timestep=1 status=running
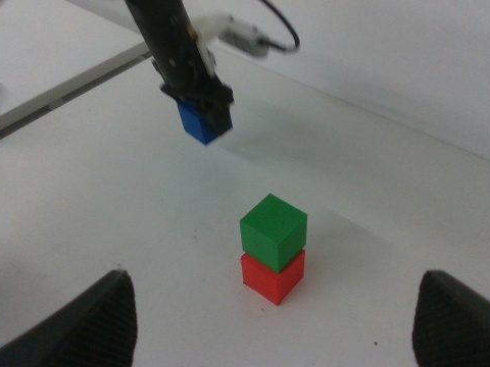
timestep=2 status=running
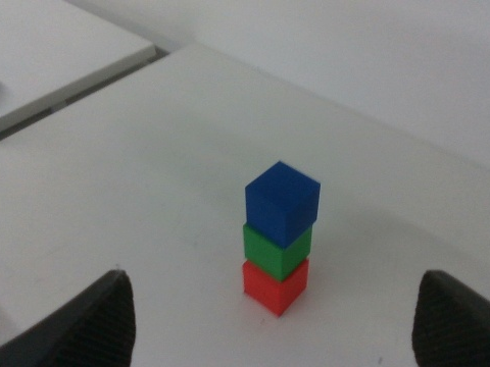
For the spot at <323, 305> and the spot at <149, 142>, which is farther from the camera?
The spot at <149, 142>
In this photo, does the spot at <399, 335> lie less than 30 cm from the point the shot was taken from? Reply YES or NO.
NO
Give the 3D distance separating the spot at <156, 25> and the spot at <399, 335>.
Around 79.9 cm
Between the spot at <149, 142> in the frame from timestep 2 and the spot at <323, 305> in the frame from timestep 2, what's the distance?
Around 35.8 cm
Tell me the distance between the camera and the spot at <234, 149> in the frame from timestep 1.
Around 68.1 cm
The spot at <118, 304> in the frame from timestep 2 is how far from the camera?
Around 10.5 cm
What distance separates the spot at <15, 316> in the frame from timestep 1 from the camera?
Around 52.3 cm
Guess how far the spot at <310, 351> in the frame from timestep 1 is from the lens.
Around 47.2 cm
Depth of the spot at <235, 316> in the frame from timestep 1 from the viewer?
Around 50.4 cm
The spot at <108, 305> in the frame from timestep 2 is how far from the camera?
Around 9.9 cm
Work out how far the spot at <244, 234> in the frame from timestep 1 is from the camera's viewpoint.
Around 47.3 cm
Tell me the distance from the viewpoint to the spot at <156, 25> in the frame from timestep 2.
Around 99.5 cm
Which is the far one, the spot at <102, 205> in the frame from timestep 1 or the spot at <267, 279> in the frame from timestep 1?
The spot at <102, 205> in the frame from timestep 1
